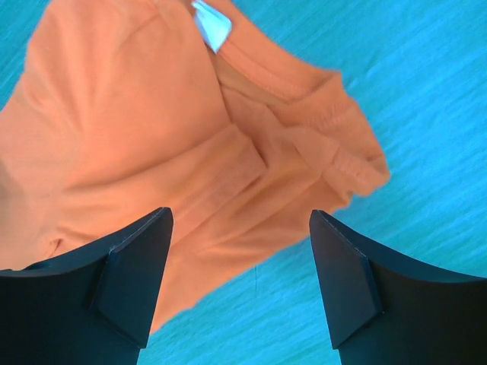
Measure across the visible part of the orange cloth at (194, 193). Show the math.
True size ≈ 21.1 cm
Endpoints: (194, 23), (194, 304)
Apparent size = 304 − 23 = 281 px
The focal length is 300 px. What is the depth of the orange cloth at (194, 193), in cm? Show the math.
Distance = focal length × true size ÷ apparent size = 300 × 21.1 ÷ 281 = 22.5 cm
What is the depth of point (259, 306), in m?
0.23
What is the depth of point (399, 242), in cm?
20.0
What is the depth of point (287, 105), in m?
0.20
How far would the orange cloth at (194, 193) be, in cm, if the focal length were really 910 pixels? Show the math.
Distance = focal length × true size ÷ apparent size = 910 × 21.1 ÷ 281 = 68.3 cm
